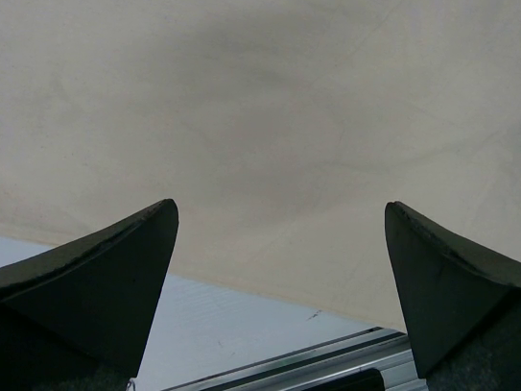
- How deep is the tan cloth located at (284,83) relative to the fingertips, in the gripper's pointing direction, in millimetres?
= 141
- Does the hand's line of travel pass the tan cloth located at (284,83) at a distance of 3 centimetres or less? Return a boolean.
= false
